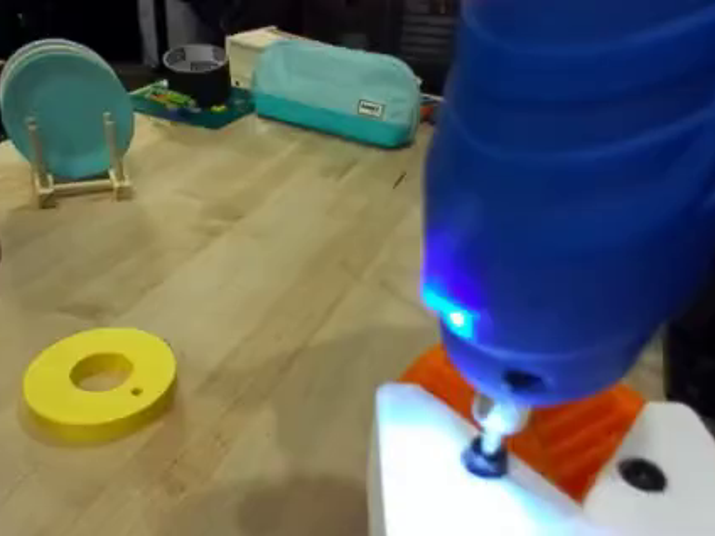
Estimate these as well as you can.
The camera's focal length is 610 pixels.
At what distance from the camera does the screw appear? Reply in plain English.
Depth: 126 millimeters.
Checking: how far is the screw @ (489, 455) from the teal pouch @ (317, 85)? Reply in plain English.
About 724 millimeters apart.
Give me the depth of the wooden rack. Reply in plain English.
574 millimeters, roughly.
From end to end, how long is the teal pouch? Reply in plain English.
close to 224 millimeters
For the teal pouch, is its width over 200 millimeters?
no
